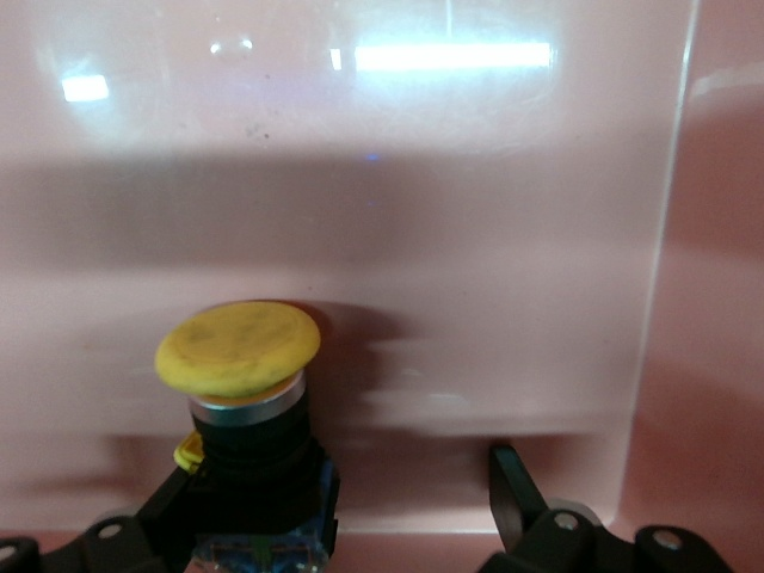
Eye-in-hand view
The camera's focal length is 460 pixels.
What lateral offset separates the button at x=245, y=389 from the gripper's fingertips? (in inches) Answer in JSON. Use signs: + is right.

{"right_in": -0.9}

